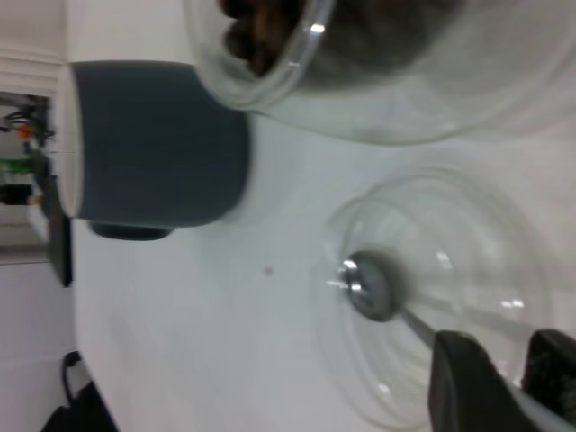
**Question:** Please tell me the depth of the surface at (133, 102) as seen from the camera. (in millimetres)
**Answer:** 271 mm

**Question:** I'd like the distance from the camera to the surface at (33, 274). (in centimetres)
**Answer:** 279.6 cm

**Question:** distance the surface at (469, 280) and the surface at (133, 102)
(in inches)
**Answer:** 7.1 in

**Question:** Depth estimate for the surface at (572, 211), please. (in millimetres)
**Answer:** 144 mm

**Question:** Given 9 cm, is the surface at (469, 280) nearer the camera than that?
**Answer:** no

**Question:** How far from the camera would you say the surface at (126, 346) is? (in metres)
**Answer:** 0.599 m

